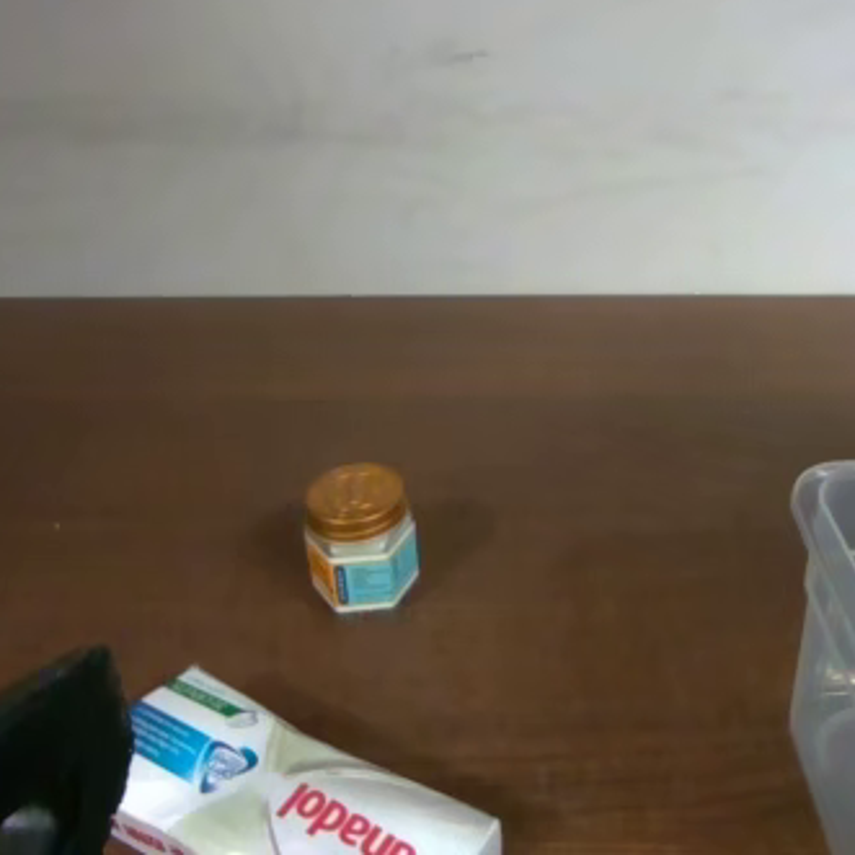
In image terms, the vertical direction the white toothpaste box at pixel (x=311, y=799) must move to reach the small gold-lidded jar is up.
Along the image's vertical axis, the small gold-lidded jar is displaced from the container at pixel (x=393, y=812) in this direction: up.
